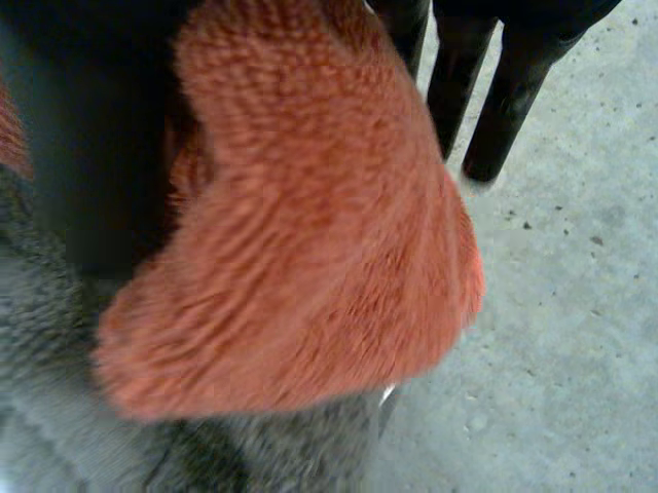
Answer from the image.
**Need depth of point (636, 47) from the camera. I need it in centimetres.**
45.7 centimetres

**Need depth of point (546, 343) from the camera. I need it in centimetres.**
46.1 centimetres

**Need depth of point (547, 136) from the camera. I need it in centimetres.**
48.0 centimetres

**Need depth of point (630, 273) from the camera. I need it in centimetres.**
43.8 centimetres

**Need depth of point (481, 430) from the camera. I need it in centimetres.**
47.6 centimetres

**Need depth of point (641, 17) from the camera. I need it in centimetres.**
45.9 centimetres

